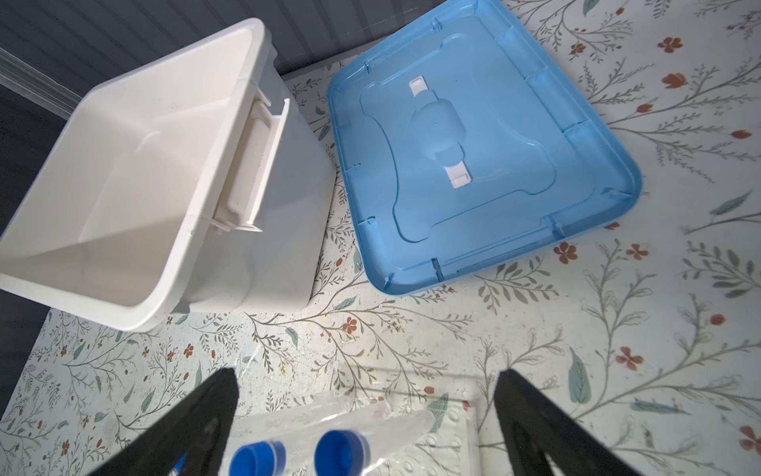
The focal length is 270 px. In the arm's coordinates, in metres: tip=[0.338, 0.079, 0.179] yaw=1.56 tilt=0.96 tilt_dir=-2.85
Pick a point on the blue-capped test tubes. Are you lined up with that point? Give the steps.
Blue-capped test tubes: at (342, 449)
Where the gripper would land, going straight down: (436, 371)
Offset right in the picture ~ -0.012 m
Offset up in the picture ~ -0.020 m
Picture right, in the arm's axes = (cos(yaw), sin(yaw)) = (cos(1.56), sin(1.56)) = (0.011, 1.000)
Picture up, in the arm's axes = (-sin(yaw), cos(yaw)) = (-1.000, 0.011)
Move = offset right * picture right + offset up * picture up = -0.012 * (0.011, 1.000) + (-0.020) * (-1.000, 0.011) = (0.020, -0.012) m
New position = tip + move = (0.338, 0.079) + (0.020, -0.012) = (0.358, 0.067) m
Length of the move = sqrt(0.020**2 + (-0.012)**2) = 0.023 m
Lined up (within 0.02 m)? 0.023 >= 0.02, so no
